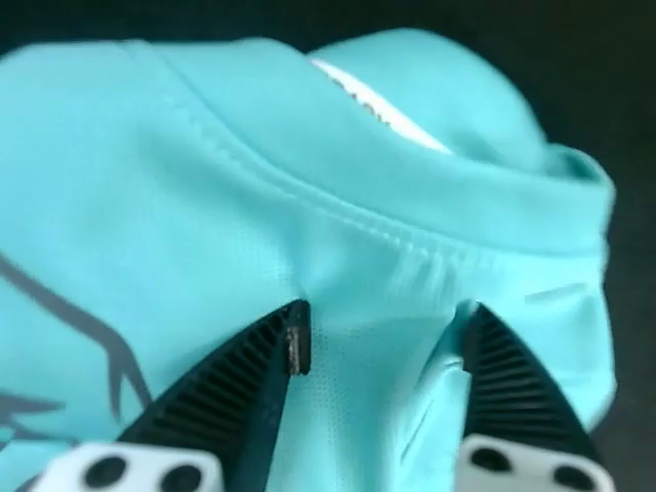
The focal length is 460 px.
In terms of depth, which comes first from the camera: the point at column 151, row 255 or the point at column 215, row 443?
the point at column 215, row 443

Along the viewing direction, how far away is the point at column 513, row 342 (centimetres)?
10.5 cm

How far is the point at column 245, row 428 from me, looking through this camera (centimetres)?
8.9 cm

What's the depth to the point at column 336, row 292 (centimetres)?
12.7 cm

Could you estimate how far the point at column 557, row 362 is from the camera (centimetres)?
13.2 cm

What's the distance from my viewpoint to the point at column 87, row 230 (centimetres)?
12.1 cm

